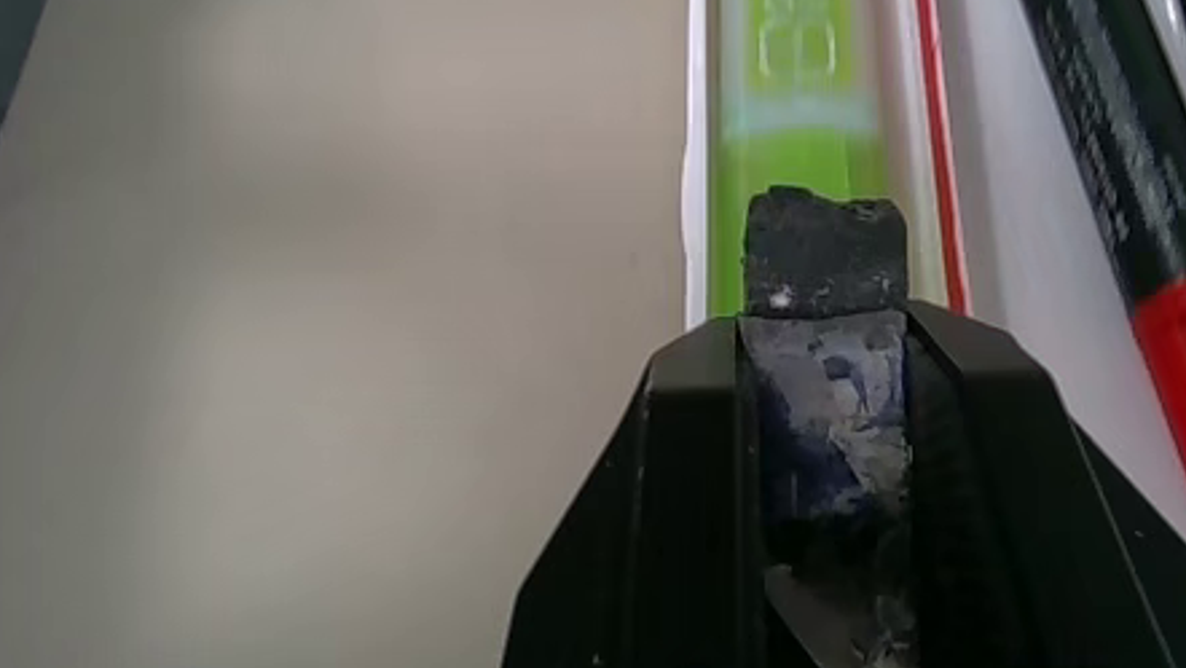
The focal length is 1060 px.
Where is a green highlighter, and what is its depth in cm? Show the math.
Location: (798, 84)
Endpoints: (717, 50), (870, 50)
Size in the image = 870 - 717 = 153 px
Real size ≈ 2.6 cm
Depth = focal length · real size / size in the image = 1060 · 2.6 / 153 = 18.0 cm
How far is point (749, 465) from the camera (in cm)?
7.2
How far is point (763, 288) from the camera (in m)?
0.094
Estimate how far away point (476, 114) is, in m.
0.190
